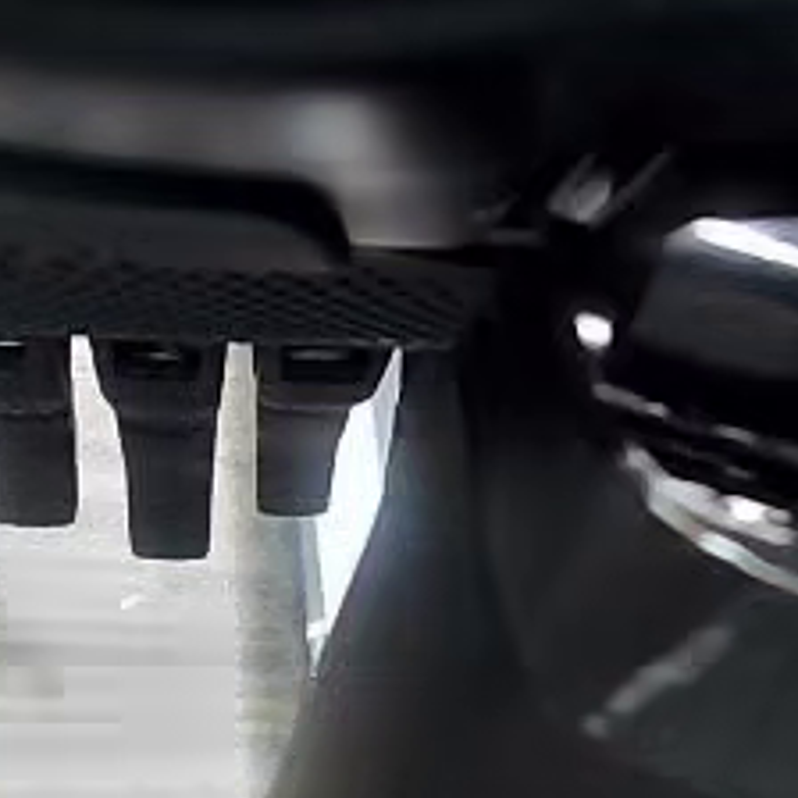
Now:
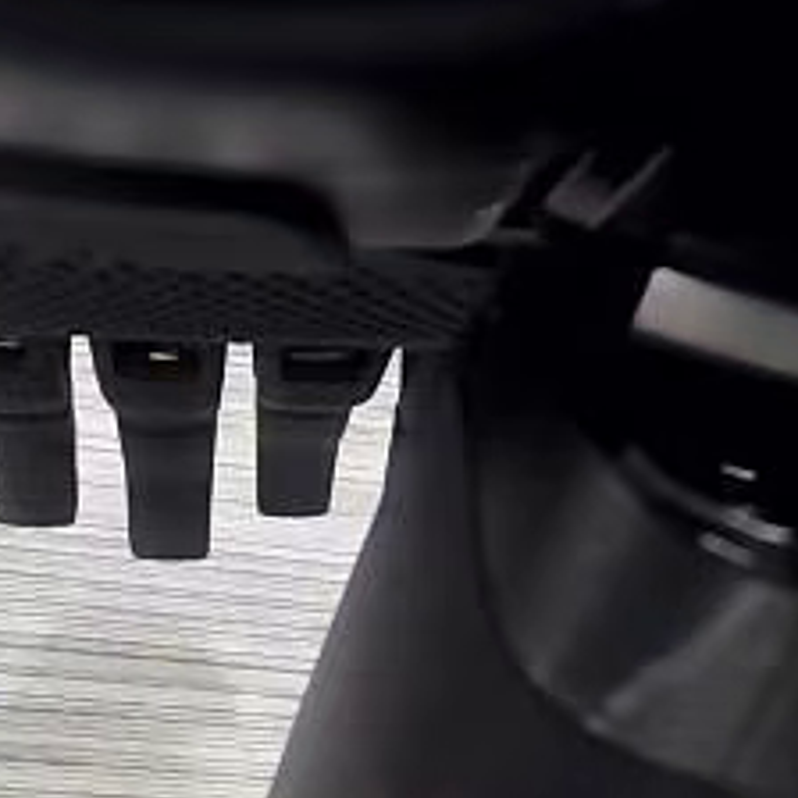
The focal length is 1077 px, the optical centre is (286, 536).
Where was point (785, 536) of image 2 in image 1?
on the gripper
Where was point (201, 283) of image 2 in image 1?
on the gripper
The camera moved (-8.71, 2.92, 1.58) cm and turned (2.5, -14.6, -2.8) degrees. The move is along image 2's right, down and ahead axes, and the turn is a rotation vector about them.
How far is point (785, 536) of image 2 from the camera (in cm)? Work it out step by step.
Same point in image 1: it moves with the camera, so can't triangulate
Depth: about 5.0 cm
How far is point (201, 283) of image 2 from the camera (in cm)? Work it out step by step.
Same point in image 1: it moves with the camera, so can't triangulate
Depth: about 7.1 cm
